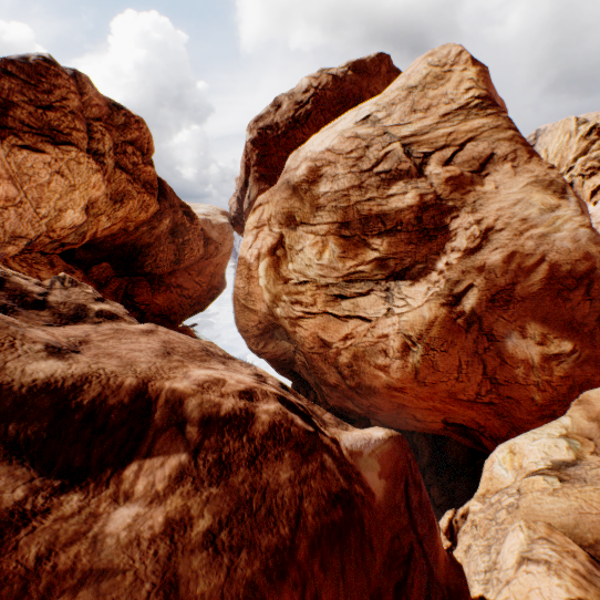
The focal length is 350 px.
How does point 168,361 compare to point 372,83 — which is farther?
point 372,83

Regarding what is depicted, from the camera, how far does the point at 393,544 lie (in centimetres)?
563

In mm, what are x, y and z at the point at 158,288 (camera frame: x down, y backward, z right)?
(-1312, -40661, -16633)

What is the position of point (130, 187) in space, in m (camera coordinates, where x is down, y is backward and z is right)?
(-9.57, -29.83, -14.60)

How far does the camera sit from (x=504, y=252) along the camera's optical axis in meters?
20.4

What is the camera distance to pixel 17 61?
23713 mm

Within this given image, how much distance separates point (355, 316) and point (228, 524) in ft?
63.8

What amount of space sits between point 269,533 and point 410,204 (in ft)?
70.9

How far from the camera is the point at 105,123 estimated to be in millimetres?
27576

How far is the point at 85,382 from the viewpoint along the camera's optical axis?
470cm

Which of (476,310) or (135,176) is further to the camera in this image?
(135,176)

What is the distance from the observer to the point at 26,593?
2.95 metres

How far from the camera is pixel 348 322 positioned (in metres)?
23.1

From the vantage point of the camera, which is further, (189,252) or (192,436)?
(189,252)

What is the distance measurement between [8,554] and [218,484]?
216cm

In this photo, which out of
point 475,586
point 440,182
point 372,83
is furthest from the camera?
point 372,83

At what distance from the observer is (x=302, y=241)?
2569 cm

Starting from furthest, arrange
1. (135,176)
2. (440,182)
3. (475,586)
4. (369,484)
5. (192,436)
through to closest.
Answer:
(135,176) → (440,182) → (475,586) → (369,484) → (192,436)

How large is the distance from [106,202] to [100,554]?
30.8m

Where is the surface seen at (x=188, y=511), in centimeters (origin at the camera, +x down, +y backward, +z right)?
(253, -406, -133)

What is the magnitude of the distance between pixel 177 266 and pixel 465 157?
96.2 ft

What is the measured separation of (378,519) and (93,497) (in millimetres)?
4129

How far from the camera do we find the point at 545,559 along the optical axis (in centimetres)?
897
